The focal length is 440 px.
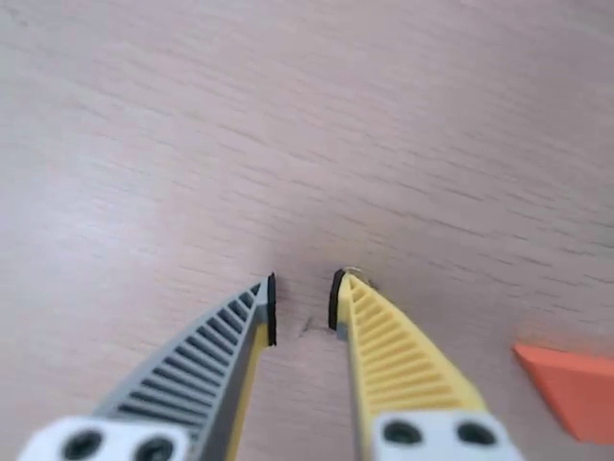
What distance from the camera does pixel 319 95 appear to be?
10.4 cm

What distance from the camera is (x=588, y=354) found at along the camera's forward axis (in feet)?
0.413

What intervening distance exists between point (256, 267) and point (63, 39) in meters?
0.072

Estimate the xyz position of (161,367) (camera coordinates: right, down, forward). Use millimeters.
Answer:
(-27, 29, 89)

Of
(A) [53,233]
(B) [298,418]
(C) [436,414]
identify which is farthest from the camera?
(B) [298,418]

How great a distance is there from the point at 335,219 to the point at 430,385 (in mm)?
46

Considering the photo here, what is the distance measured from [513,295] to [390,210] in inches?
1.69

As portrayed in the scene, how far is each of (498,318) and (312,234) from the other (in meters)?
0.058

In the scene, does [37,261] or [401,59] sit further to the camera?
[37,261]

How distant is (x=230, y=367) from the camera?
0.091 meters

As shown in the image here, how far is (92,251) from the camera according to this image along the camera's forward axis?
0.393 ft

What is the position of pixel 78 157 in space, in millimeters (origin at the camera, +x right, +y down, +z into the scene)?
(-55, -17, 111)

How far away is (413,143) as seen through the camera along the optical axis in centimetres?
10.7

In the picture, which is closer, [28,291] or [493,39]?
[493,39]

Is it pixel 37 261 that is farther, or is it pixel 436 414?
pixel 37 261

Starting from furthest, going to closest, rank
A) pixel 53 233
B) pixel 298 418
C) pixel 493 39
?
pixel 298 418
pixel 53 233
pixel 493 39

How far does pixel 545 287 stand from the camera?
4.72 inches

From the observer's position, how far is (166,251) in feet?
0.391

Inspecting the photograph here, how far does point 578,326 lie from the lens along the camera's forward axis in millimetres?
124

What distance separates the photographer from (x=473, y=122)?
105mm

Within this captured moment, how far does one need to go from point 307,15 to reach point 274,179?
3.8cm

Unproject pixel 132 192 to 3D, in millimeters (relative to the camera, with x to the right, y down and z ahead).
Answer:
(-43, -8, 114)

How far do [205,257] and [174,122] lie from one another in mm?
37
